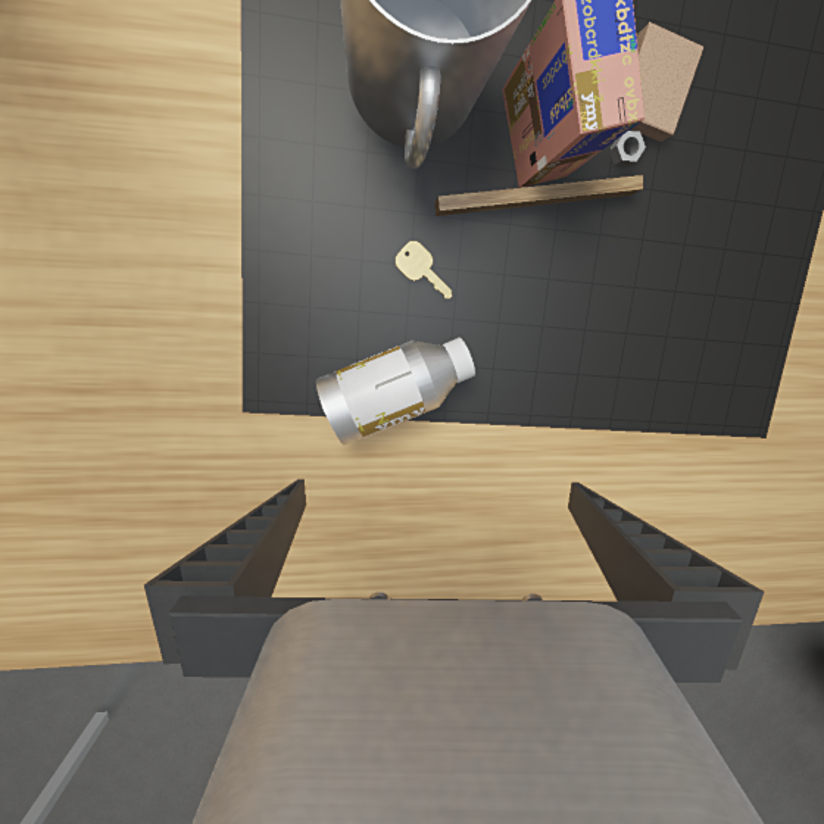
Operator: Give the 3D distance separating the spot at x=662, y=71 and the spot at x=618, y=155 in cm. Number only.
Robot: 5.7
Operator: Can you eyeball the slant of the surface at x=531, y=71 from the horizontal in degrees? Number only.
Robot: 90
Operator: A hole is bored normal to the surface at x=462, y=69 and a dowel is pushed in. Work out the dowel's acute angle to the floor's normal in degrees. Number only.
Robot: 89
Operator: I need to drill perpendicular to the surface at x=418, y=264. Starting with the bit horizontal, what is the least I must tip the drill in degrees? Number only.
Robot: 90
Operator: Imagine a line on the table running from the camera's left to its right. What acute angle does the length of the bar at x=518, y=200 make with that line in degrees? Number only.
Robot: 7
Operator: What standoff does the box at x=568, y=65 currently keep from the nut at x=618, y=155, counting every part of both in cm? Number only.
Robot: 3.6
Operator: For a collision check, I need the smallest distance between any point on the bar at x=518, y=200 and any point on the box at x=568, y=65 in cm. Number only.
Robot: 0.4
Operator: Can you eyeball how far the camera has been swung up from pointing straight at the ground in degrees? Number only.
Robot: 14
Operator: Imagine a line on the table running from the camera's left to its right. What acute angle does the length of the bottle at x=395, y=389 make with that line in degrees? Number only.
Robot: 21
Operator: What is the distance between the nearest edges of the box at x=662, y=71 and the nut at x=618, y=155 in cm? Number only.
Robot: 0.5
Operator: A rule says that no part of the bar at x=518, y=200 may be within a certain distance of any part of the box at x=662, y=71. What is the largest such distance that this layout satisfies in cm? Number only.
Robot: 3.3
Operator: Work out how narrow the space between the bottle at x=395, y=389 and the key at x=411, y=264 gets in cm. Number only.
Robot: 3.4
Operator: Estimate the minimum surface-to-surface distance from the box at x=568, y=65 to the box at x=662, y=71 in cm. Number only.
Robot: 3.9
